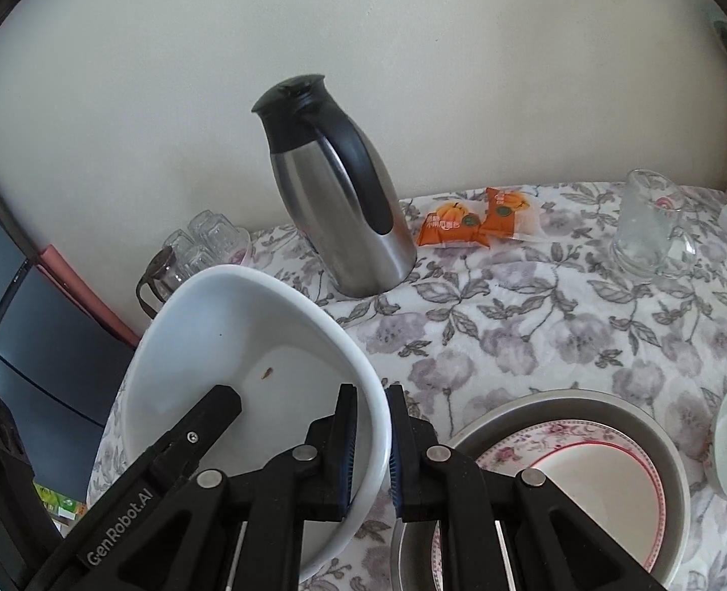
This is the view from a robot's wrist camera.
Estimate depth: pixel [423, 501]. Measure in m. It's about 0.060 m away.
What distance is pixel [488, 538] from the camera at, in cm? Close to 4.3 cm.
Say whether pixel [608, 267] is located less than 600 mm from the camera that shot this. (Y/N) Y
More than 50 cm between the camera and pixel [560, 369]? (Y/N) N
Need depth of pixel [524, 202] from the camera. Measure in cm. It's roughly 35.7 cm from the lens.
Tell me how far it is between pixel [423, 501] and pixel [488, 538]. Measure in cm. It's about 2.0 cm.
